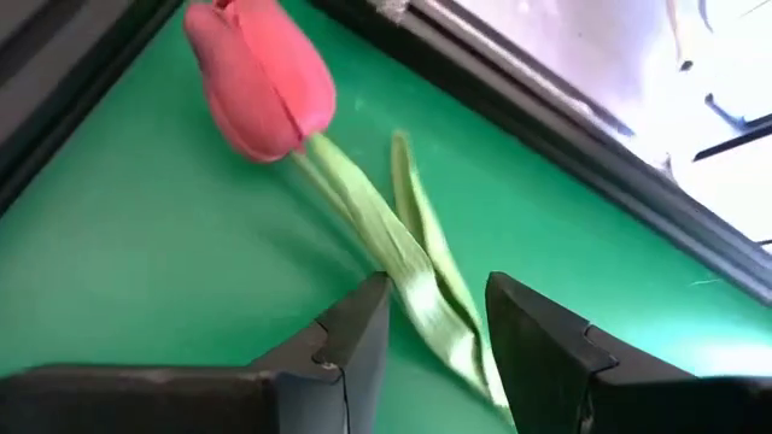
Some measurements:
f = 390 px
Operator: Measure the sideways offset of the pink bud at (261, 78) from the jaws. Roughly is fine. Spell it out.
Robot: Left two inches.
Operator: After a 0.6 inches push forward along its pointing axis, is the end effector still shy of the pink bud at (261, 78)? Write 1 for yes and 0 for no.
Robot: 1
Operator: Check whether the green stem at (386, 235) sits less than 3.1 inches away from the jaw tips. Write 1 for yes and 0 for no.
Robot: 1
